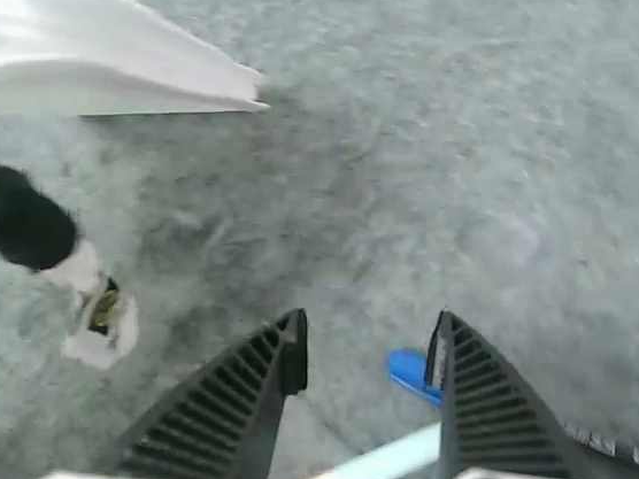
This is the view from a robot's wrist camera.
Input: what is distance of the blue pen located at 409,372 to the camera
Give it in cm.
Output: The depth of the blue pen located at 409,372 is 21.5 cm.
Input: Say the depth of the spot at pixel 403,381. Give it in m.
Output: The distance between the lens and the spot at pixel 403,381 is 0.216 m.
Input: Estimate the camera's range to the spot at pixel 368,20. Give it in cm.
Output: The spot at pixel 368,20 has a depth from the camera of 30.0 cm.
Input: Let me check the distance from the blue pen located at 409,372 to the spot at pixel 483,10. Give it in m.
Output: Measured point to point, the blue pen located at 409,372 and the spot at pixel 483,10 are 0.209 m apart.
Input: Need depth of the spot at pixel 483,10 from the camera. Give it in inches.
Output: The spot at pixel 483,10 has a depth from the camera of 11.5 in.
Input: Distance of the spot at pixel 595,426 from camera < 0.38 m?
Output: yes
